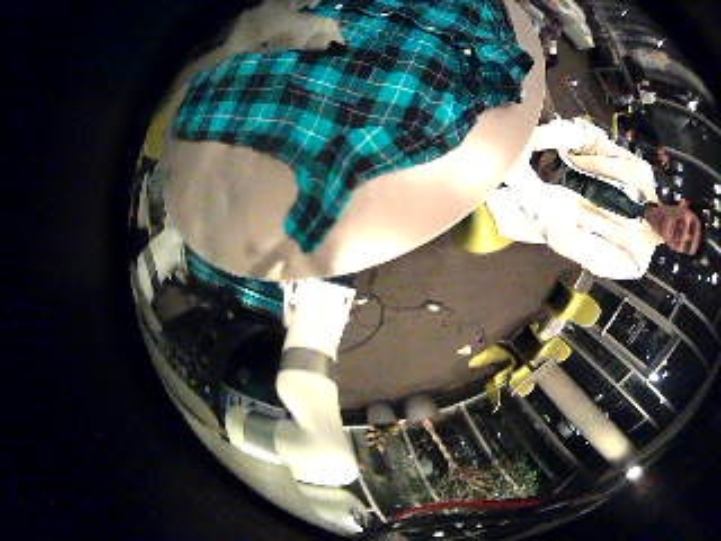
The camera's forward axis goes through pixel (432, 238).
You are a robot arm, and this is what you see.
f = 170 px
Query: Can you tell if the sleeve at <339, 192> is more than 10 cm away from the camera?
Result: yes
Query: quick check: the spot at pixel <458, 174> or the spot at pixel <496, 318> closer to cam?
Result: spot at pixel <458, 174>
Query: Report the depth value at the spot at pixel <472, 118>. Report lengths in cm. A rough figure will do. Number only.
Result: 20
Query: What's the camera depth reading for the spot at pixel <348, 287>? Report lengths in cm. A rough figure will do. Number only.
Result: 31
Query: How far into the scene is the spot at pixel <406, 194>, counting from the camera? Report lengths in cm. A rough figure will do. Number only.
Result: 23
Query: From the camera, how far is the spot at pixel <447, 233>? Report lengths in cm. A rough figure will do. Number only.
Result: 116
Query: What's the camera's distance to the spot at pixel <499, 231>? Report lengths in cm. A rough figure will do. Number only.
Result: 69
